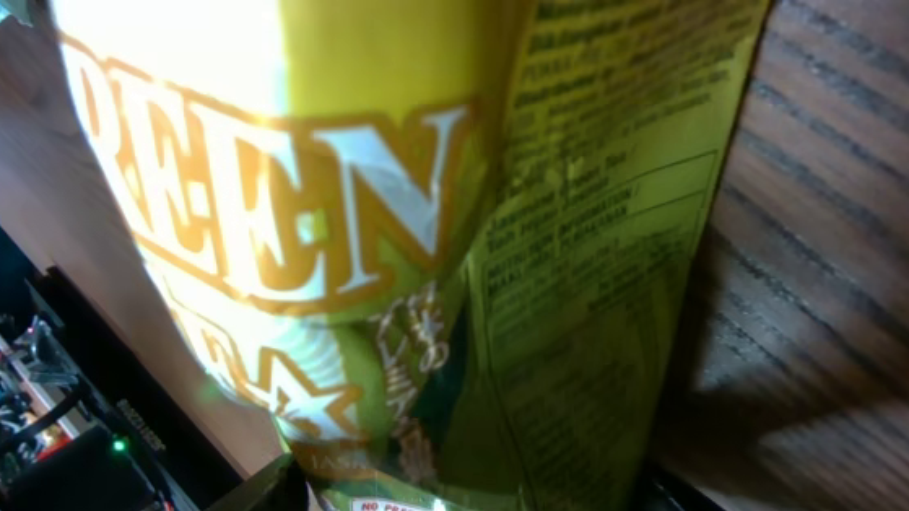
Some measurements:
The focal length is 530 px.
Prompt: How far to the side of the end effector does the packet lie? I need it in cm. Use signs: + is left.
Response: +0.4

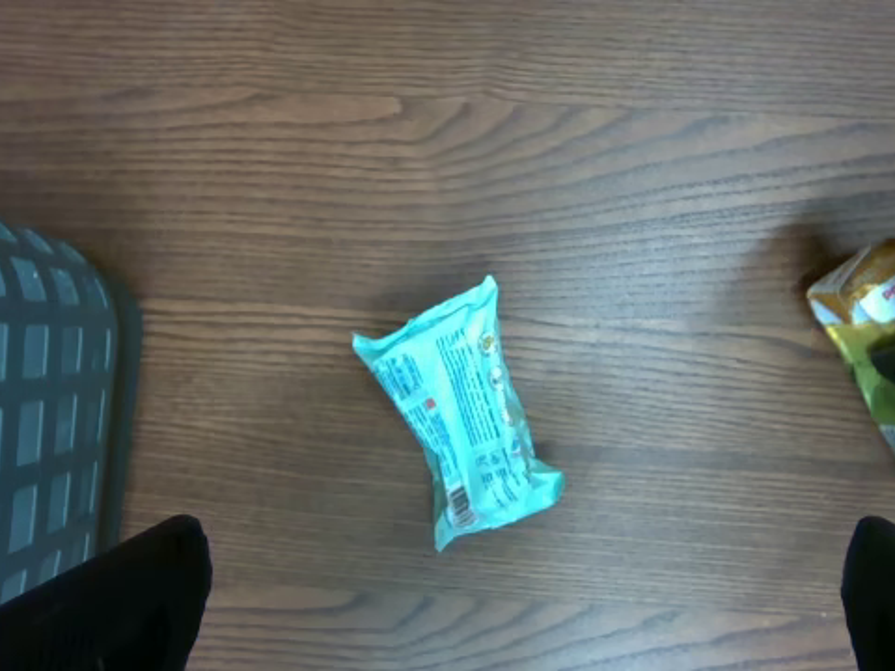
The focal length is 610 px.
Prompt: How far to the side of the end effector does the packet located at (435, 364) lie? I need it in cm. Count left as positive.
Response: +4.2

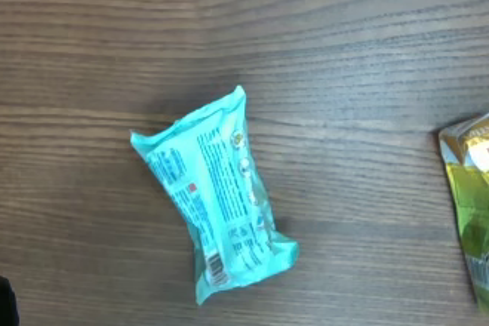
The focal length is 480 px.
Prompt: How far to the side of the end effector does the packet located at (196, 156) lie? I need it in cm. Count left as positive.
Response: +4.2

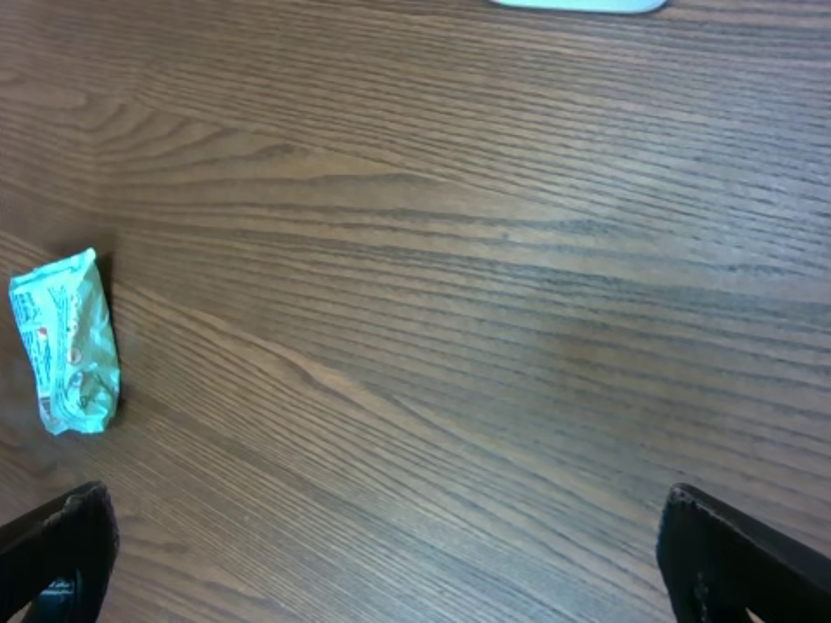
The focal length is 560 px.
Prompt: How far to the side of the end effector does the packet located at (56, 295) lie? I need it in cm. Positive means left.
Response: +23.2

